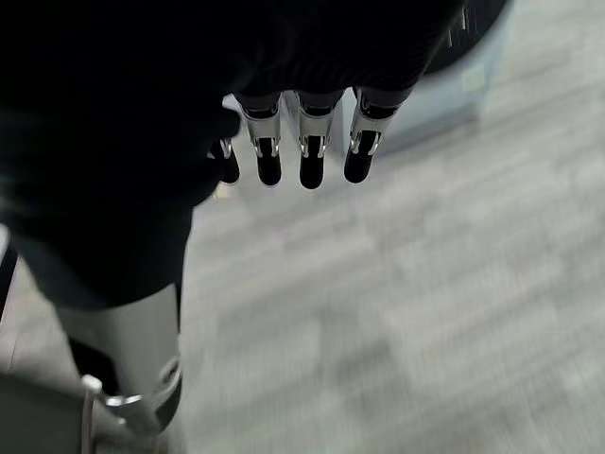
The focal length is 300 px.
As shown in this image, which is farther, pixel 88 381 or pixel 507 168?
pixel 507 168

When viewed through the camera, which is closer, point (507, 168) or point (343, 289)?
point (343, 289)

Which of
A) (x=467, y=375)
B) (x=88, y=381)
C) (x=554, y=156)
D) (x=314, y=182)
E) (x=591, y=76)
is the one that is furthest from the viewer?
(x=591, y=76)

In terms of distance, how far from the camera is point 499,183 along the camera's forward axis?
760mm

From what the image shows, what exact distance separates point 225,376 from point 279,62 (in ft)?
2.071

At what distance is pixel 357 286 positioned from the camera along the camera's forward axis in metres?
0.667

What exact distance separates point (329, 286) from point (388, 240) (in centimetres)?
18.7

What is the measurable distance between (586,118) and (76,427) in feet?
4.393

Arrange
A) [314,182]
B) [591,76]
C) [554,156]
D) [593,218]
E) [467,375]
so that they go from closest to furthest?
1. [314,182]
2. [467,375]
3. [593,218]
4. [554,156]
5. [591,76]

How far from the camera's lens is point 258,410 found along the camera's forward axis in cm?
55.2

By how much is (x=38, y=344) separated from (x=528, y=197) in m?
1.234

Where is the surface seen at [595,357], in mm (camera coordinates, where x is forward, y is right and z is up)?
(495, 522, -199)

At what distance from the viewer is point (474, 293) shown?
603mm

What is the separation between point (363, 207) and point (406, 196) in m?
0.117

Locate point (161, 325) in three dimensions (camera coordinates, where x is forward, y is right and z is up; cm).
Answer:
(7.4, -3.1, -2.1)

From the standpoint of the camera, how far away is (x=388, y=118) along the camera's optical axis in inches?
4.97

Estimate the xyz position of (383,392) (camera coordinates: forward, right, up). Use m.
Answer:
(0.534, 0.172, -0.272)

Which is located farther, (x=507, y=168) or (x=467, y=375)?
(x=507, y=168)

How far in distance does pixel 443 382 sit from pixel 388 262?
10.25 inches

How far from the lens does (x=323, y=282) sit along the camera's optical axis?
68.9 cm

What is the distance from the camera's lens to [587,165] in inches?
29.45

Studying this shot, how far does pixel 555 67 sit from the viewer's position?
102.1 centimetres

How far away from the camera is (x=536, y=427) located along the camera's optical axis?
45.5 cm
